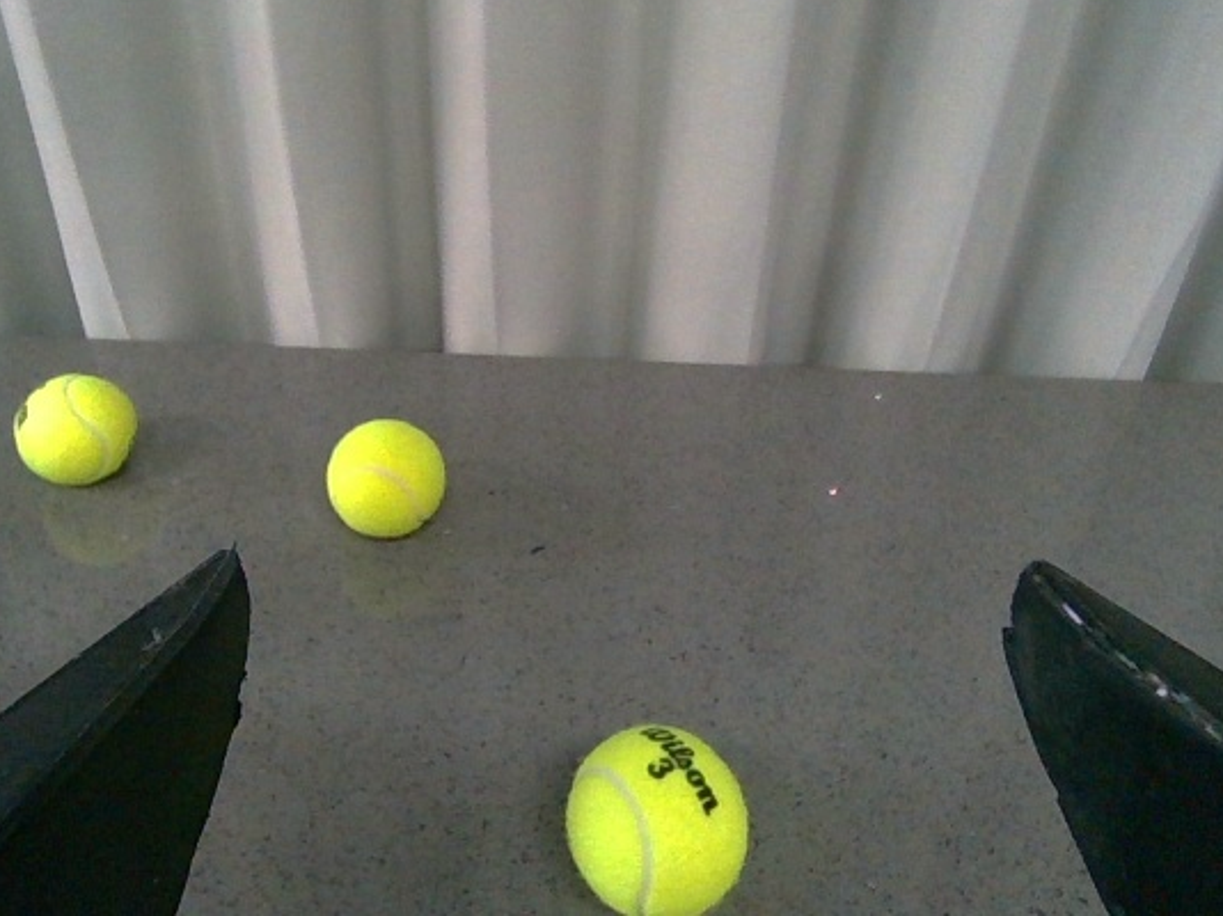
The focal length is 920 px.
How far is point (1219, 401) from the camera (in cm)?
68.5
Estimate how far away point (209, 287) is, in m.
0.748
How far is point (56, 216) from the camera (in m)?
0.693
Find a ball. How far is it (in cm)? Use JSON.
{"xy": [656, 818], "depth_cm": 31.4}
